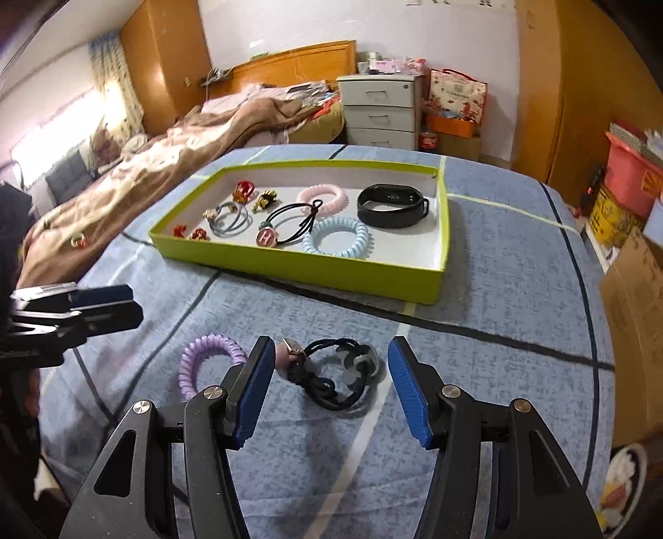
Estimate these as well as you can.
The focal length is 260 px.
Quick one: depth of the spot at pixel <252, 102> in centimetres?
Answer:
88.4 cm
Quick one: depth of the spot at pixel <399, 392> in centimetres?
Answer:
9.6 cm
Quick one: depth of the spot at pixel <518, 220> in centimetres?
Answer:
20.5 cm
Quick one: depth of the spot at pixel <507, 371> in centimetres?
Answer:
11.8 cm
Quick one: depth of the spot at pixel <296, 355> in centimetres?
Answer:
13.8 cm
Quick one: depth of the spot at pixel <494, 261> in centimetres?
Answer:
17.7 cm
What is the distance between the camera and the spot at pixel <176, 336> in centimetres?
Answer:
16.6 cm
